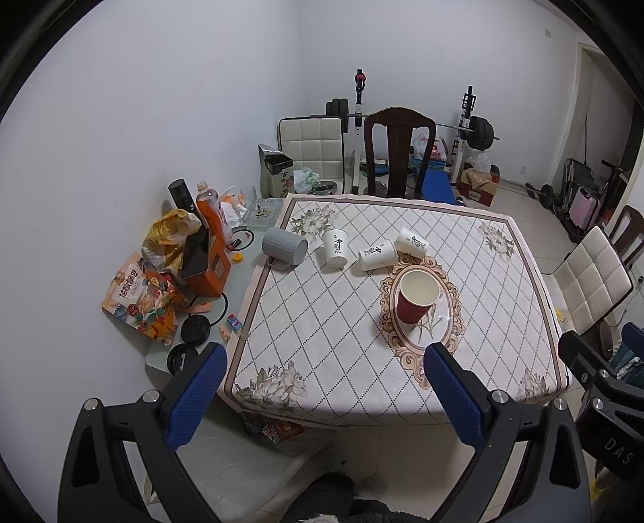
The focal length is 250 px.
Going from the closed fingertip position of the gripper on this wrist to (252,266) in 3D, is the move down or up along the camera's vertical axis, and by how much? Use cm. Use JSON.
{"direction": "up", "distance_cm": 5.1}

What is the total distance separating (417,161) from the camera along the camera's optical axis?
1957 millimetres

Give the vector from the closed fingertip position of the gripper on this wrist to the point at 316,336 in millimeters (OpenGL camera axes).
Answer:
(-17, -108, -414)

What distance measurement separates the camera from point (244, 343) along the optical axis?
54.0 centimetres

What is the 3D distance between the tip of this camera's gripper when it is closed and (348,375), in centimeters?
39.8

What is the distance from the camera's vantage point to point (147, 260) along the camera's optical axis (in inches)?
20.77

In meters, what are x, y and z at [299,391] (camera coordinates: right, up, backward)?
(-0.050, -0.244, -0.465)

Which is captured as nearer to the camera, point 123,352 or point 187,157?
point 123,352

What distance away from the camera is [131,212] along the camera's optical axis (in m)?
0.471

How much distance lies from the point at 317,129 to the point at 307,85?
39.10 inches

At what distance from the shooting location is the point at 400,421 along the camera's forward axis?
44.0 centimetres

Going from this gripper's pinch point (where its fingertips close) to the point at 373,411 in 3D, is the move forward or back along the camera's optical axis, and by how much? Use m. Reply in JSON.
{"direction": "forward", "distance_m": 0.301}

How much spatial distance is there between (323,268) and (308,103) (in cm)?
207.1

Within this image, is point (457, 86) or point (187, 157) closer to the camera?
point (187, 157)

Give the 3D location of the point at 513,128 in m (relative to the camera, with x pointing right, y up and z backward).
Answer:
(2.041, 1.549, -1.716)

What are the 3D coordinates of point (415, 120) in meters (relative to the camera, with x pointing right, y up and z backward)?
(0.510, 0.847, -1.120)

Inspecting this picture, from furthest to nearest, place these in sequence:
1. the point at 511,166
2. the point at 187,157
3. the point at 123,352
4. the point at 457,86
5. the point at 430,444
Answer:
the point at 511,166
the point at 457,86
the point at 430,444
the point at 187,157
the point at 123,352

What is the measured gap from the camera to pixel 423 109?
1.867 metres

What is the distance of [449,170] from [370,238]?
205.7 cm

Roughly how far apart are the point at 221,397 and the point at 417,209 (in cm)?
83.3

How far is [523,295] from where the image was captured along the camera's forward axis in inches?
22.01

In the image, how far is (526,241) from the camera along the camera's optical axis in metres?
1.690

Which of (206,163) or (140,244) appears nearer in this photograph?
(140,244)

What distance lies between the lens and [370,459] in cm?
86.0

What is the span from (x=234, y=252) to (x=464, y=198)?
7.361 feet

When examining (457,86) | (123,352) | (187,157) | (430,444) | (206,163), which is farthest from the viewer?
(457,86)

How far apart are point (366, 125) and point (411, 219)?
74.1cm
